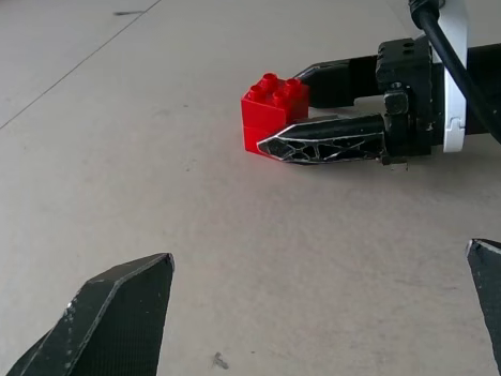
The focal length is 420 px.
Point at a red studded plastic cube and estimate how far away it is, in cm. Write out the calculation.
Position in the image: (274, 103)
Edges: (244, 127), (302, 84)
Size in the image = √((302 − 244)² + (127 − 84)²) = 72 px
Physical size ≈ 4.3 cm
Distance from the camera = focal length × physical size ÷ size in the image = 420 × 4.3 ÷ 72 = 25.1 cm
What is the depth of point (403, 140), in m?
0.226
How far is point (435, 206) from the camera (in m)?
0.230
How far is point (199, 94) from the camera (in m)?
0.326
